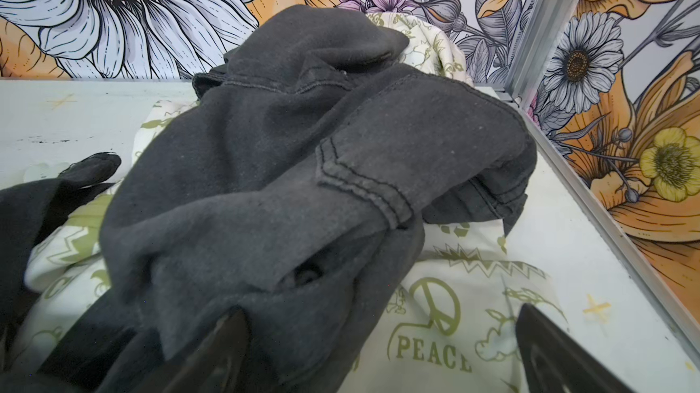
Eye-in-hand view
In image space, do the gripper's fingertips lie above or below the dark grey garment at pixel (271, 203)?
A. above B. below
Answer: B
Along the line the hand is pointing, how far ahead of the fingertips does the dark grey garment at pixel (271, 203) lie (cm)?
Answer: 1.2 cm.
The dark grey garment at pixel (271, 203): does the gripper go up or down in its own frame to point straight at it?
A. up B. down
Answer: A
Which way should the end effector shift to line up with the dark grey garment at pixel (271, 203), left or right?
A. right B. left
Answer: B
